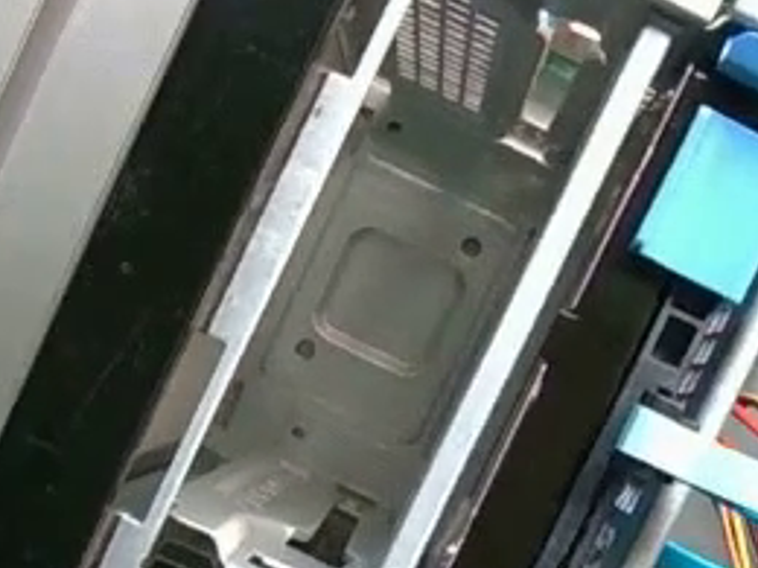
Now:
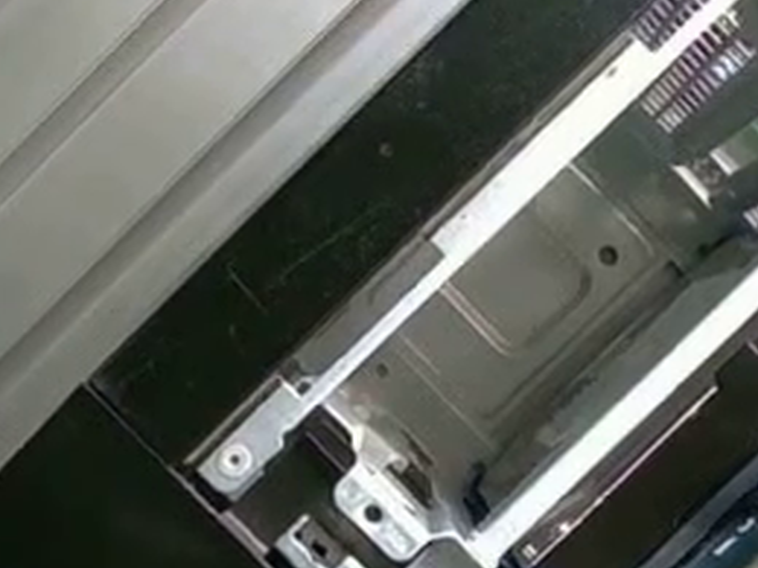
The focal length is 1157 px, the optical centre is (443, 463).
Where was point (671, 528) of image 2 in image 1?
[554, 514]
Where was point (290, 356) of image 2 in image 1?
[115, 492]
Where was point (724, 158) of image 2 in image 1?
[535, 117]
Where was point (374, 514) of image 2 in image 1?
out of view
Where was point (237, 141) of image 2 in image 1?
hidden
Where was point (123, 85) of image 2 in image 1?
out of view
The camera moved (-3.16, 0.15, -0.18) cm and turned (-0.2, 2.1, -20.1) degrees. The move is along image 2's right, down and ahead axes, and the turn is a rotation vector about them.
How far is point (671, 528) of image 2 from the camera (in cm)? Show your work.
In image 1: (554, 514)
Lens distortion: small
Corrected for the turn = (554, 514) rotated by (0.2, -2.1, 20.1) degrees = (489, 538)
Shift in x = 489 - 671 = -182 px
Pixels from centre = 489 - 443 = 46 px
Depth = (focal length × move right - pixels from centre × move ahead) / shift = (1157 × (-3.16) - 46 × (-0.18)) / (-182) = (-3656.12 - (-8.28)) / (-182) = -3647.84 / (-182) = 20.0 cm
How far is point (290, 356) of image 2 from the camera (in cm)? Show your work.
In image 1: (115, 492)
Lens distortion: small
Corrected for the turn = (115, 492) rotated by (0.2, -2.1, 20.1) degrees = (80, 365)
Shift in x = 80 - 290 = -210 px
Pixels from centre = 80 - 443 = -363 px
Depth = (focal length × move right - pixels from centre × move ahead) / shift = (1157 × (-3.16) - (-363) × (-0.18)) / (-210) = (-3656.12 - 65.34) / (-210) = -3721.46 / (-210) = 17.7 cm
